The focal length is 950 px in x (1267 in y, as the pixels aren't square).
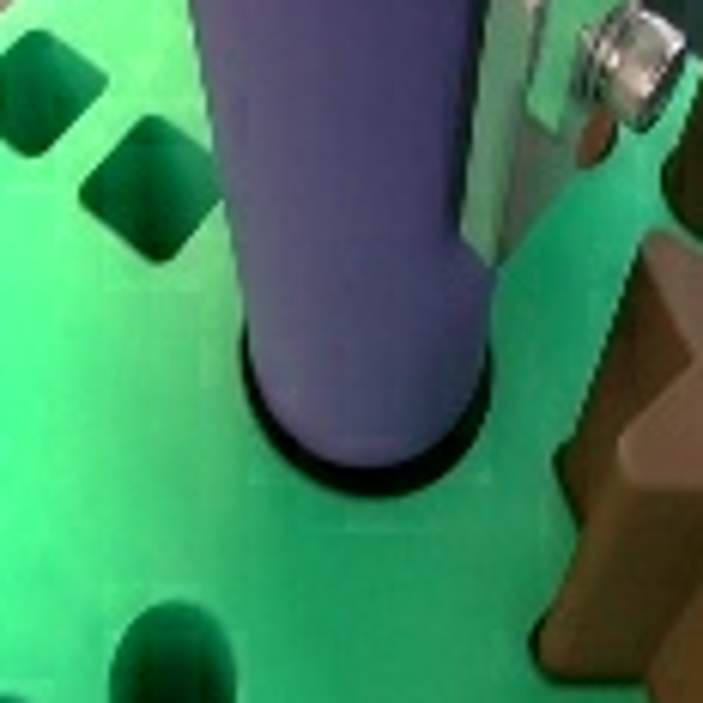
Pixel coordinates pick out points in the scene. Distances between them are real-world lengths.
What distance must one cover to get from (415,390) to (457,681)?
0.038 metres

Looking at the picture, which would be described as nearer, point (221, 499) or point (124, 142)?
point (221, 499)

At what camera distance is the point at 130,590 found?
170mm

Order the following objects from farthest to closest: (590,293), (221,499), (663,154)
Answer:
(663,154) → (590,293) → (221,499)

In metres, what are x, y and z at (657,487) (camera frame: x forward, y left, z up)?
(0.129, -0.041, -0.014)

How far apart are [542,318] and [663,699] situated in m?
0.064

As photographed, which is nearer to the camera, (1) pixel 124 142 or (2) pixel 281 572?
(2) pixel 281 572

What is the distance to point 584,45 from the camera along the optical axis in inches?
4.22

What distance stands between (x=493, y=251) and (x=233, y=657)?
2.86 inches

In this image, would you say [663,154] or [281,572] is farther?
[663,154]

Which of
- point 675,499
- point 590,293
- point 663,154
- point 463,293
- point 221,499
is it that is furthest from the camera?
point 663,154

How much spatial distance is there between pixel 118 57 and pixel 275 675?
0.124m

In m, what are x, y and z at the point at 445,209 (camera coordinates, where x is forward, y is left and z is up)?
(0.141, -0.014, 0.016)

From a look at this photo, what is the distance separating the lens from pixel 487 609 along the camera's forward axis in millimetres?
174

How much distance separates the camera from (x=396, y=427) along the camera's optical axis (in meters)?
0.176

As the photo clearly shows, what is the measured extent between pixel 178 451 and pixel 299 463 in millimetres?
23

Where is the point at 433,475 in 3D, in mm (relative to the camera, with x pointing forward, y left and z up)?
(188, -16, -18)

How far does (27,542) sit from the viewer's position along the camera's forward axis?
173 mm

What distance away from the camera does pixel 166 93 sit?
0.225m

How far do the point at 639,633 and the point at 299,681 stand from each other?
0.056 meters

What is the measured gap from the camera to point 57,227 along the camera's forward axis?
205 millimetres

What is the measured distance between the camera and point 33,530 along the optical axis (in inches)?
6.84

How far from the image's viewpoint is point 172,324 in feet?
0.643
